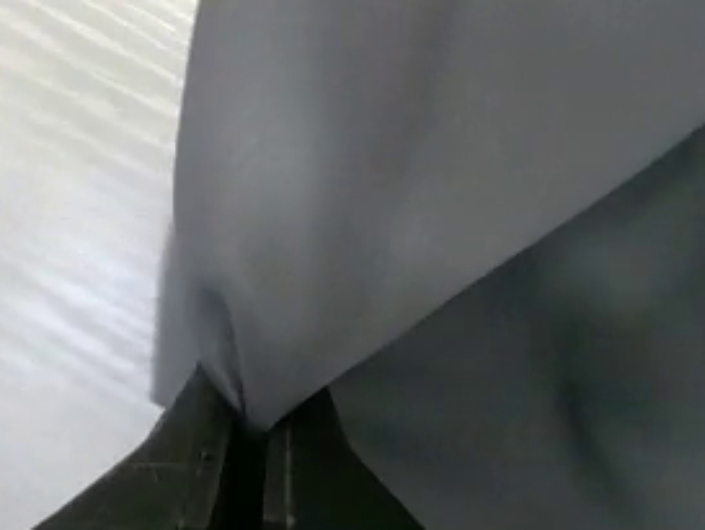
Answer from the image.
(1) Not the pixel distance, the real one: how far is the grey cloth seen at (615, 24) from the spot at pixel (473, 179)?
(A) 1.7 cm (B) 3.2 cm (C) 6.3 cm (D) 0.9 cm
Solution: (B) 3.2 cm
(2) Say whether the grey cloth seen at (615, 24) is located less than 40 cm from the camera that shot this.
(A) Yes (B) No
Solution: (A) Yes
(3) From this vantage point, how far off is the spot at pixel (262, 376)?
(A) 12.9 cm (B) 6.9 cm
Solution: (A) 12.9 cm
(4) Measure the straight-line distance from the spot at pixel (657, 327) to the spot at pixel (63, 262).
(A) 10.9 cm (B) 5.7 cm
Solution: (A) 10.9 cm
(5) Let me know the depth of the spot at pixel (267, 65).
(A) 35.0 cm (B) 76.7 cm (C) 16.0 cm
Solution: (C) 16.0 cm
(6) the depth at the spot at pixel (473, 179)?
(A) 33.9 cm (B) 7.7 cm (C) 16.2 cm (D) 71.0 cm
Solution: (C) 16.2 cm
